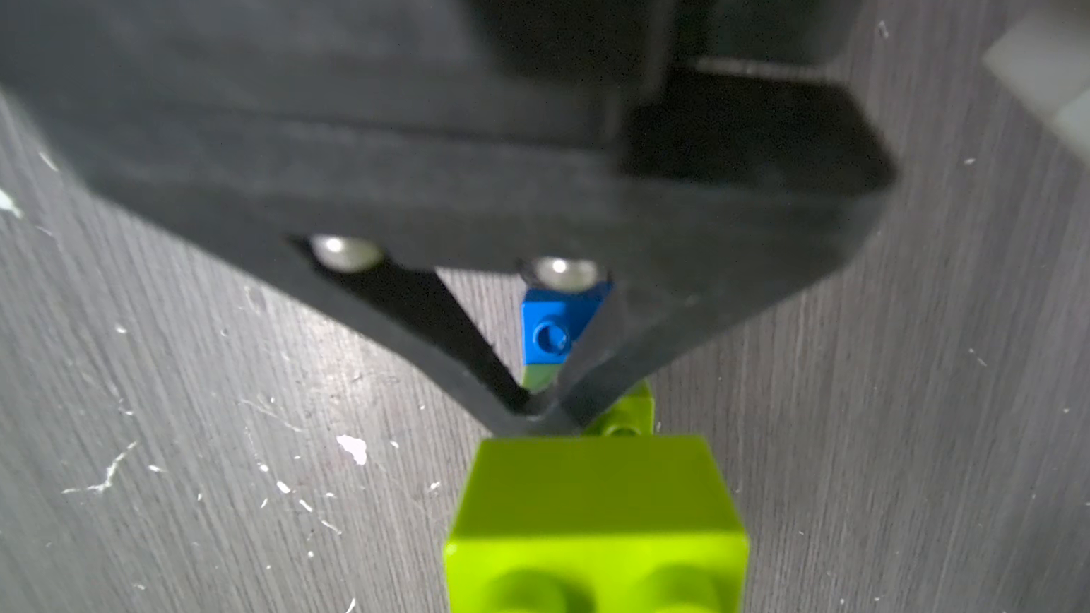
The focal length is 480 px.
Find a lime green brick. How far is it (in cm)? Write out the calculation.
Pixel: (597, 546)
Edges: (450, 600), (741, 600)
Size in pixels = 741 − 450 = 291 px
Physical size ≈ 3.3 cm
Depth = focal length × physical size ÷ size in pixels = 480 × 3.3 ÷ 291 = 5.4 cm
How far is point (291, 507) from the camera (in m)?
0.16
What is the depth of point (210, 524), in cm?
15.8
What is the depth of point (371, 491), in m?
0.16
